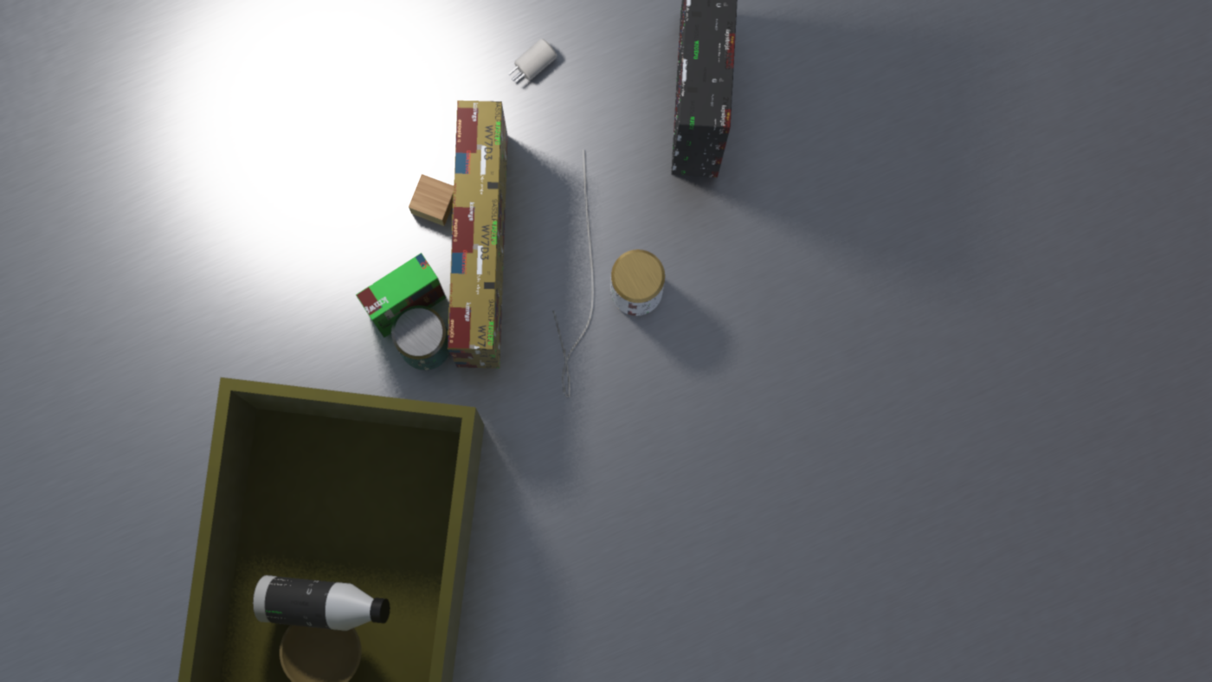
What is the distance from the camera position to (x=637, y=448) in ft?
9.874

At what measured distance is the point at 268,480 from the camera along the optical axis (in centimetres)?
300.0

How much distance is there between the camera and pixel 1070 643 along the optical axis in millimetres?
2981

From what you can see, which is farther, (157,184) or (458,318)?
(157,184)

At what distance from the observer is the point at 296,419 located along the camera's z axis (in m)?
3.010

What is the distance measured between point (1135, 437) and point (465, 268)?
34.40 inches

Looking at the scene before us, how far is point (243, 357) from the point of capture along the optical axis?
302.3 centimetres

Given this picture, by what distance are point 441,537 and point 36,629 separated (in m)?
0.515

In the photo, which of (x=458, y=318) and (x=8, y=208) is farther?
(x=8, y=208)

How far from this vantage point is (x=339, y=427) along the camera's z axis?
3.009 meters

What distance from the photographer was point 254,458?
3003 mm

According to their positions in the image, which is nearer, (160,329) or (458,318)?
(458,318)

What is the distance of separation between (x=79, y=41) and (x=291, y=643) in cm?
81.8

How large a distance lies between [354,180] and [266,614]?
56.4 centimetres

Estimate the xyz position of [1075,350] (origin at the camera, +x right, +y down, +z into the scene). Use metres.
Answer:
(0.592, 0.011, 3.028)

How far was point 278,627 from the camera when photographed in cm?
297.7

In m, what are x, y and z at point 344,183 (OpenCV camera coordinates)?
(-0.332, -0.201, 3.051)
